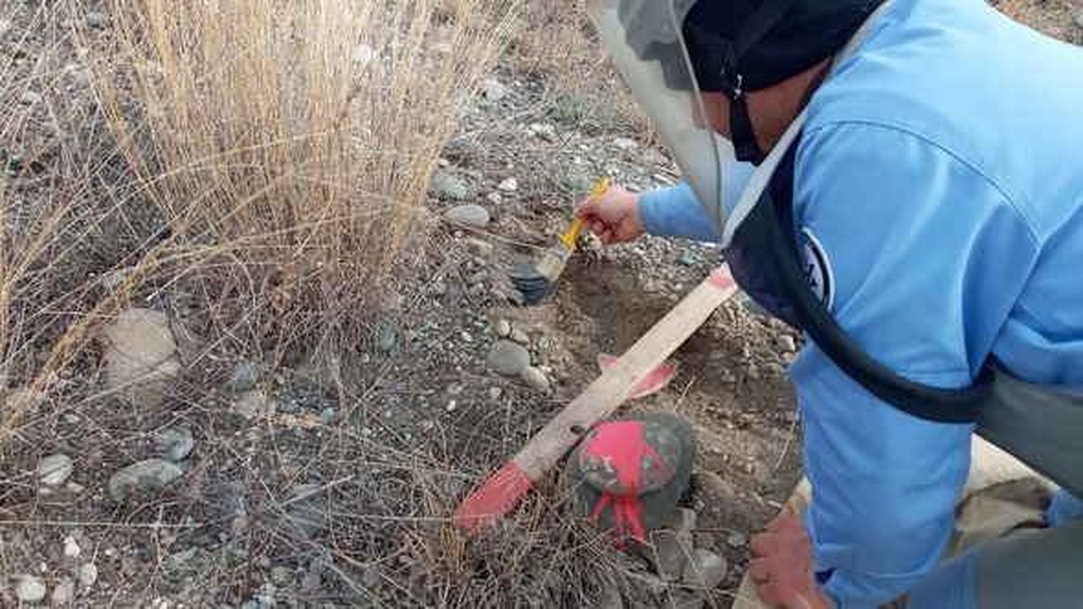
Could you tell me the width of the rock at [647, 466], in cm? Just the number.
Answer:
14
The white logo on sleeve at [817, 268]: how long, in cm? Just the number.
Answer:
9
width of the red painted stick tip at [494, 498], in cm? Just the number.
Answer:
5
Longest side of the small stone at [142, 479] — how long, in cm? Just the number.
Answer:
10
The red painted stick tip at [494, 498] — how long is it, in cm? Just the number.
Answer:
11
how far away is the white logo on sleeve at [817, 268] from the camera in this shot
Use cm. Just the number.
Answer:
178
